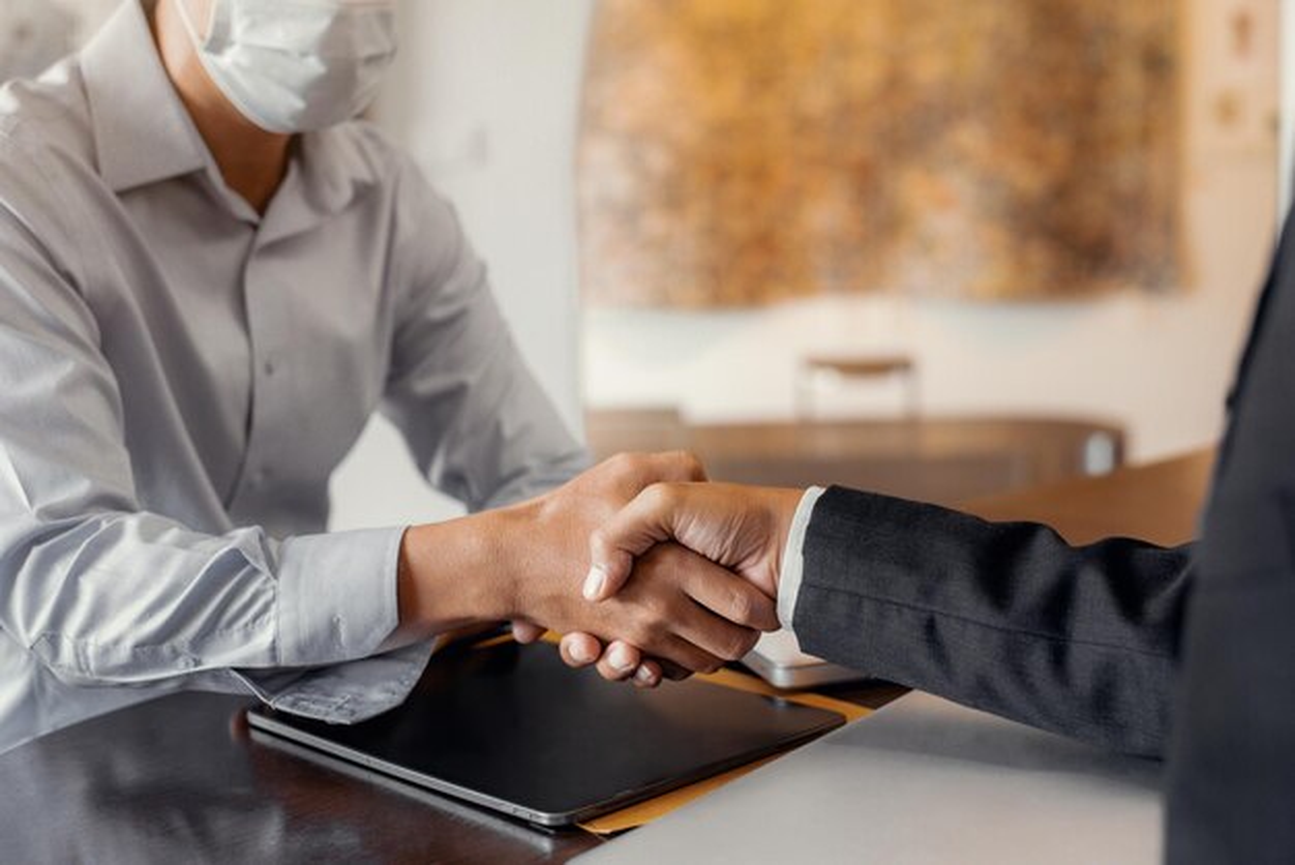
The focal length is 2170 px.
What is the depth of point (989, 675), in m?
1.178
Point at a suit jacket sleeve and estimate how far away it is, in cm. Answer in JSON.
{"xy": [998, 613], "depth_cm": 118.7}
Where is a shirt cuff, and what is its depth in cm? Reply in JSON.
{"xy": [795, 557], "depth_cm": 122.6}
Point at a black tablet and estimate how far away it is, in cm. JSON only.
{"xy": [555, 733], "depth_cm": 121.5}
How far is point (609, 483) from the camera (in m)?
1.389
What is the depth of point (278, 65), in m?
1.569
